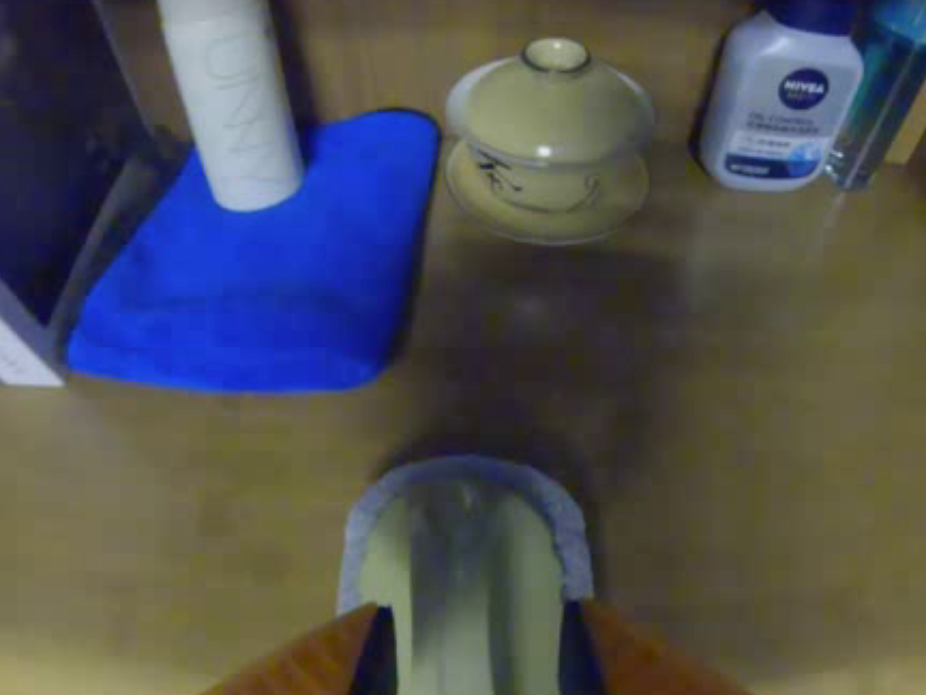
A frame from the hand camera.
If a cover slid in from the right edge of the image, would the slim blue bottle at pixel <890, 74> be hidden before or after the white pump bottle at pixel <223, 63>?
before

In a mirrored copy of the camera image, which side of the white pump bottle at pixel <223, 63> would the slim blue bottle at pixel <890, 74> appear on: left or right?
left

